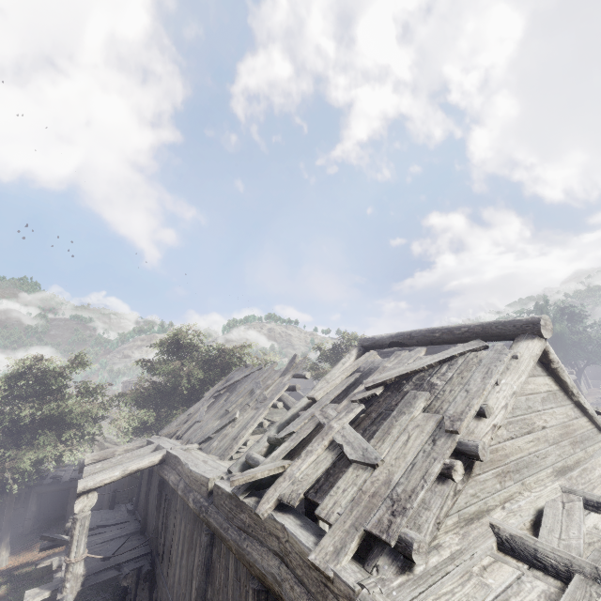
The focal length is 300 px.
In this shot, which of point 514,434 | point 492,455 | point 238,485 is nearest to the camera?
point 492,455

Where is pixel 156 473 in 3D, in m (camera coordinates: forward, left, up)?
(10.80, 5.18, -6.23)

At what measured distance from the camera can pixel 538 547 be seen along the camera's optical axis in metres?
3.40

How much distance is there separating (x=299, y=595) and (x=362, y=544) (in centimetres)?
971

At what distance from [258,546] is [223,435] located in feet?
20.2

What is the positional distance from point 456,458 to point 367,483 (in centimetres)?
117

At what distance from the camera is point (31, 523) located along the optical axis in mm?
20938

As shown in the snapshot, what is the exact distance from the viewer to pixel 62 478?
22172 millimetres

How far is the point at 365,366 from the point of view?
7.77 meters

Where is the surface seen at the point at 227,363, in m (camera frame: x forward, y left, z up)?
(22.27, 5.39, -4.70)

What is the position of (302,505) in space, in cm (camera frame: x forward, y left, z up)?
(1741, -14, -1189)

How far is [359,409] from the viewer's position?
18.5 ft

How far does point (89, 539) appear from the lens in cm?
1093

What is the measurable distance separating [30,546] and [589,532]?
2741 centimetres

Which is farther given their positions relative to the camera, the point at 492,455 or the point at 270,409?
the point at 270,409

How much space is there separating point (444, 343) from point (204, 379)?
58.5ft

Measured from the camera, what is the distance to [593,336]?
36344 millimetres

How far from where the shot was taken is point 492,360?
5.23 meters

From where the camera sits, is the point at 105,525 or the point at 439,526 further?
the point at 105,525

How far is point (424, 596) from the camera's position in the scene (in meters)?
2.83

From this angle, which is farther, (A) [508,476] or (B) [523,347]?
(B) [523,347]

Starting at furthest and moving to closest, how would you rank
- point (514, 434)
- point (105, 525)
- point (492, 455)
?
point (105, 525) > point (514, 434) > point (492, 455)

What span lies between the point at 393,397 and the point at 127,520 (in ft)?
43.6
